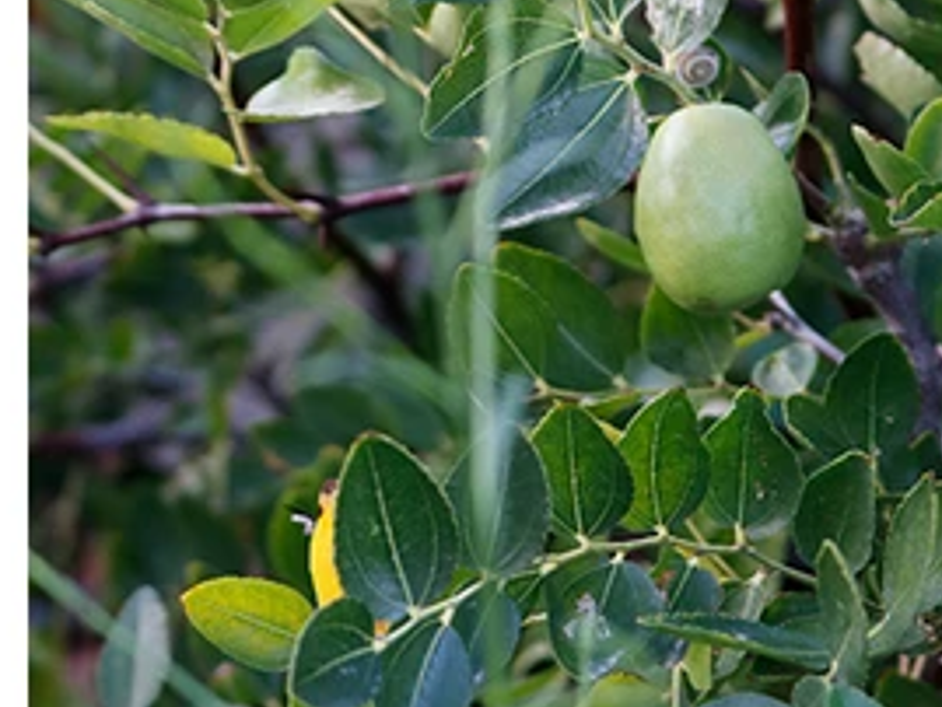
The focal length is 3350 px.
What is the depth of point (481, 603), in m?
0.472
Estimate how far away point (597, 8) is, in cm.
49.7
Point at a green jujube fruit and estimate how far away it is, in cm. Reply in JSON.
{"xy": [719, 208], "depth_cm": 48.4}
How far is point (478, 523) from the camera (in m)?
0.456
